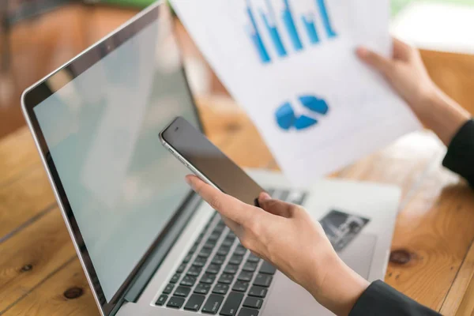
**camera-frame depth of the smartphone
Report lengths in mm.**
Maybe 777 millimeters.

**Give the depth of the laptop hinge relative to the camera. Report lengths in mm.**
About 835 millimeters.

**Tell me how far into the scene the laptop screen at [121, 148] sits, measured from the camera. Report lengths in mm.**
Around 803 millimeters.

